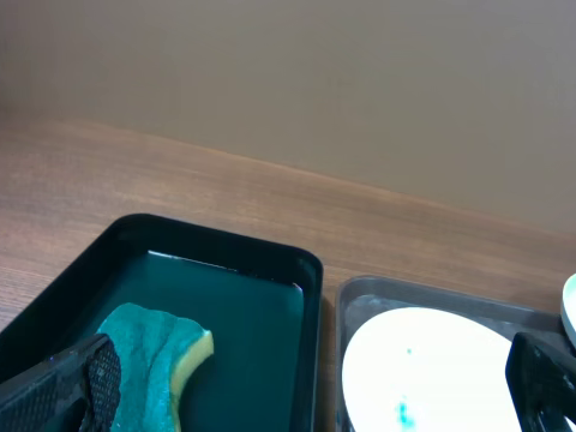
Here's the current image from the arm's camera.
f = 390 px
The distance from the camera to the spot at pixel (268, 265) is 14.3 inches.
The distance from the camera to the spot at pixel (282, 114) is 22.6 inches.
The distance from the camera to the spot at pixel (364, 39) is 20.1 inches.
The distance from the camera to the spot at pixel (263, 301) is 13.6 inches.
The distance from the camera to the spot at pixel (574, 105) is 20.3 inches.
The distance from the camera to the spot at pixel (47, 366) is 3.1 inches.
